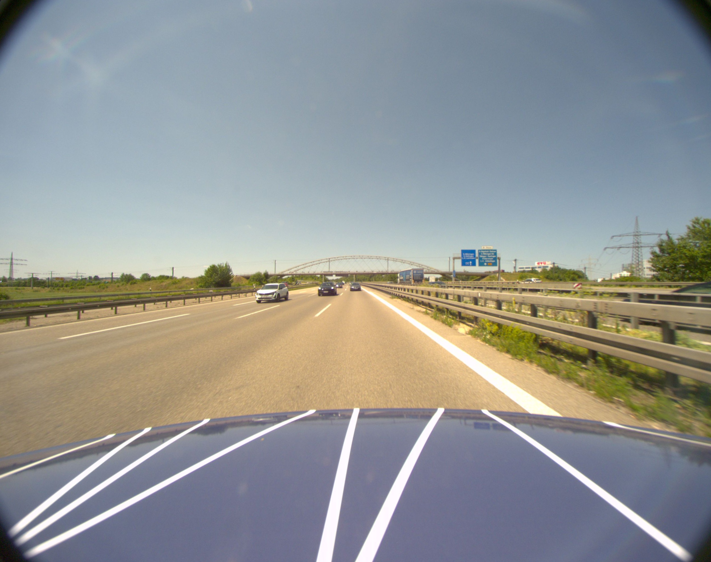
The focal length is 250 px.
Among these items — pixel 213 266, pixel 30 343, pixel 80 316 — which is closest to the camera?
pixel 30 343

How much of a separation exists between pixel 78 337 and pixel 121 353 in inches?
175

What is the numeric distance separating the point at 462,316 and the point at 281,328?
6.39 m

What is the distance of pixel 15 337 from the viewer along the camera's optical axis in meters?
9.28

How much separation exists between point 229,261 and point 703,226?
82254 mm

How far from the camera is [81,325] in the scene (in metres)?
11.8

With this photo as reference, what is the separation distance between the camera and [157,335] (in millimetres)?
8742

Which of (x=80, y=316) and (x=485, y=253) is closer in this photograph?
(x=80, y=316)

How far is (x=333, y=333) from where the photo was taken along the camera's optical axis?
8062 millimetres

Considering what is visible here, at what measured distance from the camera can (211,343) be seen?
719 centimetres

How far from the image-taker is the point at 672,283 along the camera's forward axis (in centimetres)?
2703

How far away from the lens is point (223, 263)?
216 feet

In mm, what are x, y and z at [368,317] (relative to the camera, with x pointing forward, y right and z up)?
(11528, 526, -1558)

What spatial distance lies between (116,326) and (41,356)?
531 centimetres

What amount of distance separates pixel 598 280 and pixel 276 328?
52755mm

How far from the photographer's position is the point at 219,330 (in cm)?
930

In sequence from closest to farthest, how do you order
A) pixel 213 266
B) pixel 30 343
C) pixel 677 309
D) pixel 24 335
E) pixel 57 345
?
1. pixel 677 309
2. pixel 57 345
3. pixel 30 343
4. pixel 24 335
5. pixel 213 266

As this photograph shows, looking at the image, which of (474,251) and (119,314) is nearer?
(119,314)

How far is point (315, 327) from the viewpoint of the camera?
367 inches

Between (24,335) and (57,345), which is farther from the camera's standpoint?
(24,335)

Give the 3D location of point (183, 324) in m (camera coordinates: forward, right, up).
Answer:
(11.08, -7.70, -1.80)

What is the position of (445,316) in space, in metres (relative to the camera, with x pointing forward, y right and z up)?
(10.72, 3.80, -1.39)

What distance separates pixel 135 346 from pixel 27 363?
1900mm
